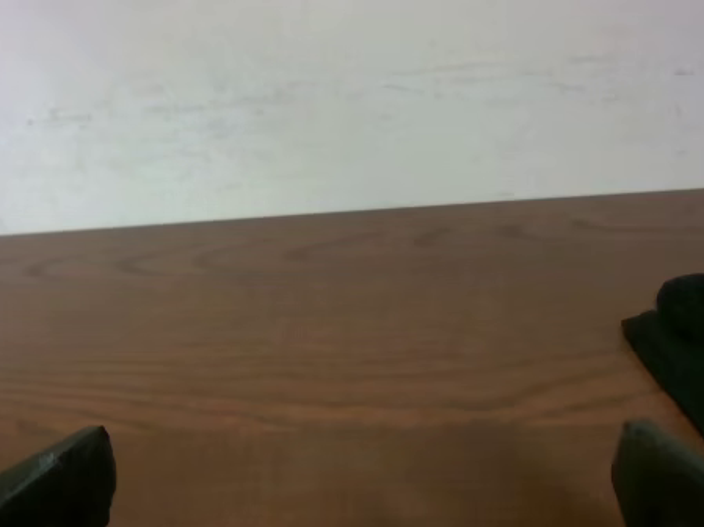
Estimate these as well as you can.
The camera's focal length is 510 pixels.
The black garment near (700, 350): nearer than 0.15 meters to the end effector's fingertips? no
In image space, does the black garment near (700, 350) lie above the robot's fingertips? yes
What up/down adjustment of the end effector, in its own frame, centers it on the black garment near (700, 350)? down: 0.106 meters
